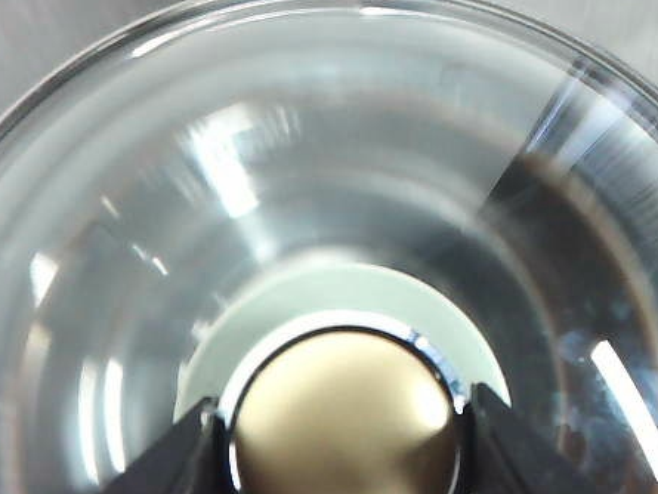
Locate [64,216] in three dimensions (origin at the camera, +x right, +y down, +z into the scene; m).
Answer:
(-0.069, -0.008, 0.180)

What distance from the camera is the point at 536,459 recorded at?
0.081 meters

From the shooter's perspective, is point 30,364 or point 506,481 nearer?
point 506,481

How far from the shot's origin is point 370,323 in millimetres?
98

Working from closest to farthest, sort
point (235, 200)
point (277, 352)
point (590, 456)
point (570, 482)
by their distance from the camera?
point (570, 482) < point (277, 352) < point (590, 456) < point (235, 200)

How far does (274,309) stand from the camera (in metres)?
0.182

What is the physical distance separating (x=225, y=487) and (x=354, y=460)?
0.060 feet

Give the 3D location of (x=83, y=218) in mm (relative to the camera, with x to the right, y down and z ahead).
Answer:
(-65, -8, 182)

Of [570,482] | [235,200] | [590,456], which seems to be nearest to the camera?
[570,482]

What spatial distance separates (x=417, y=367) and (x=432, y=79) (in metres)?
0.107

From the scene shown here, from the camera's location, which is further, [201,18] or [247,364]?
[201,18]

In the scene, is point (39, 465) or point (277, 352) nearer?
point (277, 352)

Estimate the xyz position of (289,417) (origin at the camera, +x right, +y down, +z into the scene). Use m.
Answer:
(-0.006, 0.024, 0.095)

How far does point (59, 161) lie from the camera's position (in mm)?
177

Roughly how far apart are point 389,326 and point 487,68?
104mm

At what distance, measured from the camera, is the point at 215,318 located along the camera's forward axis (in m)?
0.192

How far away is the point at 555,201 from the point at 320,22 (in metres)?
0.080

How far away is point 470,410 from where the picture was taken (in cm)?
9.9

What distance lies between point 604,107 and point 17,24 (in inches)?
12.35

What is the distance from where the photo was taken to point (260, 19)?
18.1 centimetres

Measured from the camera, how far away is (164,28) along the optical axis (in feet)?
0.592

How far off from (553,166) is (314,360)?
0.110 metres

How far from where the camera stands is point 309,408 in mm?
95
